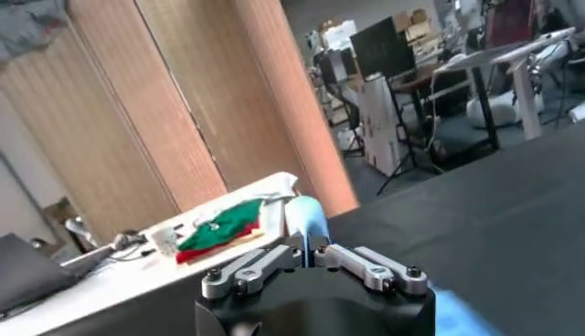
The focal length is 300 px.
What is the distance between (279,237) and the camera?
0.696 metres

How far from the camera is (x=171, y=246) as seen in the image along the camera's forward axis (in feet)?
2.709

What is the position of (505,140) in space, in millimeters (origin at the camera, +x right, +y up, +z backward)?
(1719, 234, -2401)

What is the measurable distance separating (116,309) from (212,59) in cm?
138.2

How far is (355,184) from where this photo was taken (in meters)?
2.920

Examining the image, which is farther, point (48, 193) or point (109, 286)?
point (48, 193)

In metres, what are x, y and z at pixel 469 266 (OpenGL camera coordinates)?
(0.227, -0.125, -0.384)

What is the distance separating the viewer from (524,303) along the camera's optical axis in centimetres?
31.0

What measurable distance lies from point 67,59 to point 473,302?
86.84 inches

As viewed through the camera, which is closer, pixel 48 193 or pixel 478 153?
pixel 478 153

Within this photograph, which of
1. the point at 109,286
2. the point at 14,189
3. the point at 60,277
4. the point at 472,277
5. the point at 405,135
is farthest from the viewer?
the point at 14,189

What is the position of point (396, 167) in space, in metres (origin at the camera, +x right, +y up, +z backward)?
(0.911, 0.014, -2.645)

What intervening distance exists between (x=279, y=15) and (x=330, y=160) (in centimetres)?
75.6

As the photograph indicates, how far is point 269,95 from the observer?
1.874 meters

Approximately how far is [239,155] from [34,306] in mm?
1141

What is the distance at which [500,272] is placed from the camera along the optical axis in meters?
0.356

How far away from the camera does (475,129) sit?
2.919 meters

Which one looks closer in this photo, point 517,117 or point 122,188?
point 122,188

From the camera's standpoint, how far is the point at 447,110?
3.734 meters

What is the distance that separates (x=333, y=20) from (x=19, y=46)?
603.6 cm

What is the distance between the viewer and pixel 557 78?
3.000 metres

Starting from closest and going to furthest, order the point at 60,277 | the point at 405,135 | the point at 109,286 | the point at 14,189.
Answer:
1. the point at 109,286
2. the point at 60,277
3. the point at 405,135
4. the point at 14,189

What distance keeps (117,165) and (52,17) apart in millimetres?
886
